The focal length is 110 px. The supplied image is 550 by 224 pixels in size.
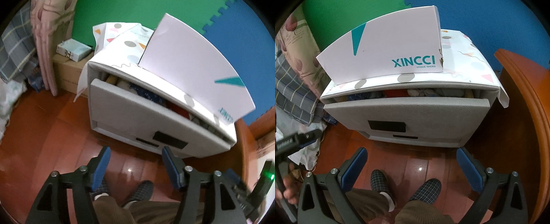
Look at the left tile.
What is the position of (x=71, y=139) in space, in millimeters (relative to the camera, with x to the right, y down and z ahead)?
(-333, 109, 463)

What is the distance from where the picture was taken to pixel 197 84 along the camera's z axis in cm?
16.9

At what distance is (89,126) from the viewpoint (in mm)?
529

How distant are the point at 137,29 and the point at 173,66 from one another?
24.9cm

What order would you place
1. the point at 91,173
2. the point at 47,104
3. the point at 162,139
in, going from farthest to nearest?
1. the point at 47,104
2. the point at 162,139
3. the point at 91,173

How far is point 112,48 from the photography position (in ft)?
0.580

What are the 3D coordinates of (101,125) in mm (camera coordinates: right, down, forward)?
(-137, 29, 402)

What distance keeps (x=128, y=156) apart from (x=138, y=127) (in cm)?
33.9

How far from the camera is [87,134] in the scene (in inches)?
19.99

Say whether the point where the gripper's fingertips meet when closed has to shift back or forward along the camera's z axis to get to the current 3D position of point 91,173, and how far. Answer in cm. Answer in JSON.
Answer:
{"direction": "back", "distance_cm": 6.3}

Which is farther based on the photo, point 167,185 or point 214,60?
point 167,185

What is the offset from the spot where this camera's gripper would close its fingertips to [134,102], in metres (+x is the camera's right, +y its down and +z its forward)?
(-0.003, -0.062, 0.046)

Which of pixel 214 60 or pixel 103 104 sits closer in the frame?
pixel 214 60

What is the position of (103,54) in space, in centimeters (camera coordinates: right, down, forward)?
(-5.9, -11.6, 15.9)

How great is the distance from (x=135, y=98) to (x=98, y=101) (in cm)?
7.8

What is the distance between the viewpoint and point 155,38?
0.126 metres

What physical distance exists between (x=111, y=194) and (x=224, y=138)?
1.824 feet

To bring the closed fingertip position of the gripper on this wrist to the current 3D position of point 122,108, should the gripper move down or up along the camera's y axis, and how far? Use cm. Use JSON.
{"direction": "up", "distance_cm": 5.4}

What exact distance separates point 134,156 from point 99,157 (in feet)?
1.594

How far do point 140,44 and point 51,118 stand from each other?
0.578 metres

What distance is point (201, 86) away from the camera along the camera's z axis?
17.0cm

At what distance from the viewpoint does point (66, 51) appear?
369 millimetres

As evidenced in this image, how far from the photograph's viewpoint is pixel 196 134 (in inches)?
8.43

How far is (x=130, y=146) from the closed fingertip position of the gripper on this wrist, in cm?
44.7

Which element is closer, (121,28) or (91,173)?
(91,173)

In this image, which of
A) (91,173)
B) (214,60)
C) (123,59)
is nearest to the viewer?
(91,173)

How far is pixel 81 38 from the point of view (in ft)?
1.350
